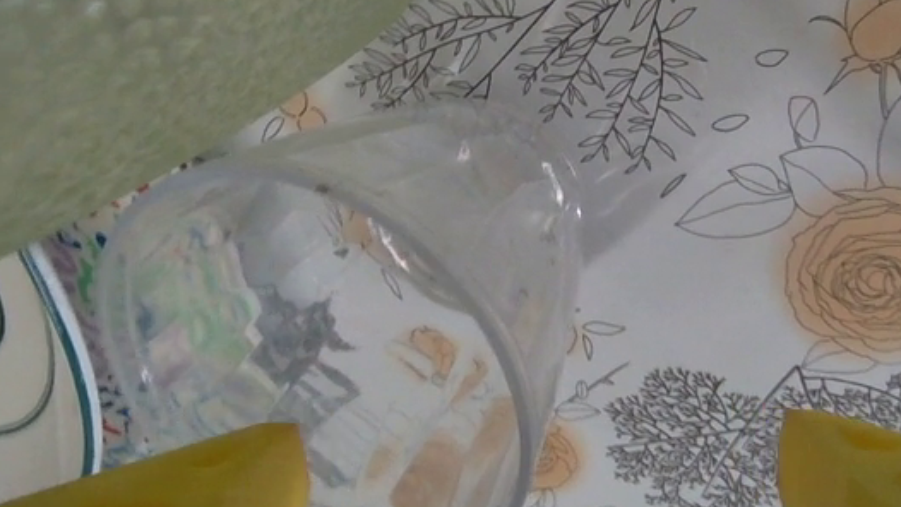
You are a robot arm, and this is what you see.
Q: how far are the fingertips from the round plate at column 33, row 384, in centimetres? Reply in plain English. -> The round plate is 21.0 centimeters away.
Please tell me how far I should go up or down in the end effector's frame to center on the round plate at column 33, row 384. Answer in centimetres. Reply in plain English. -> You'd move 7.8 centimeters down.
